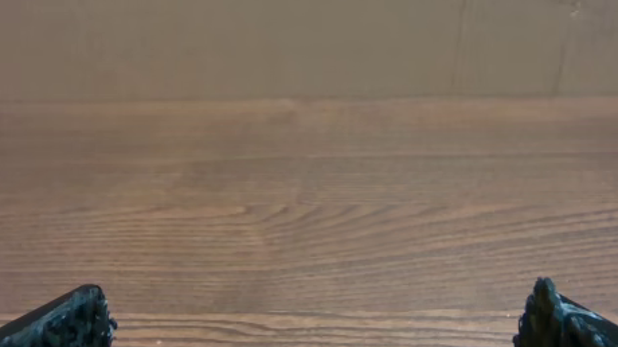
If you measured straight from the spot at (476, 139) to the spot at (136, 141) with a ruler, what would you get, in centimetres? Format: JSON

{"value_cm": 40.3}

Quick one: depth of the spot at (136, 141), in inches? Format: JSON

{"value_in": 20.9}

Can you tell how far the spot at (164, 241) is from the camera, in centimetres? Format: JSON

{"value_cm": 37.4}

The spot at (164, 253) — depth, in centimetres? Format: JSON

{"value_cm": 36.1}

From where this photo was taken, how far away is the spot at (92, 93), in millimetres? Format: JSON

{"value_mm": 622}

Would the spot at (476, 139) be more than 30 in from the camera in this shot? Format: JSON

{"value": false}

